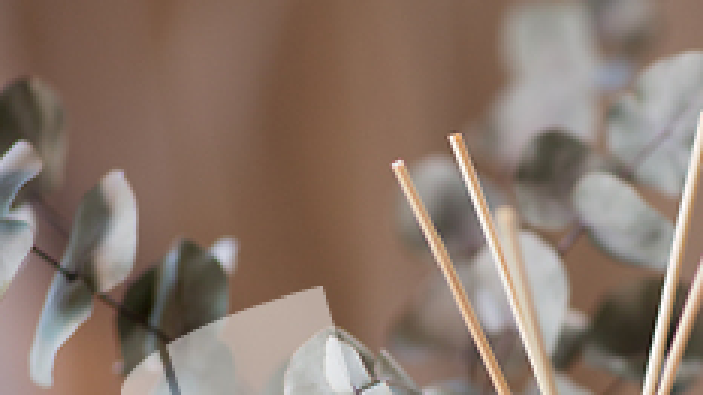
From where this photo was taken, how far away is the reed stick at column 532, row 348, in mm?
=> 605 millimeters.
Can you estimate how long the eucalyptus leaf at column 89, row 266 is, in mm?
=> Roughly 60 millimeters.
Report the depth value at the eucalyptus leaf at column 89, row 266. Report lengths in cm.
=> It's about 66.4 centimeters away.
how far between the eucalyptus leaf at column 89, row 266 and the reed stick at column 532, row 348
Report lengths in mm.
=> 135 millimeters or so.
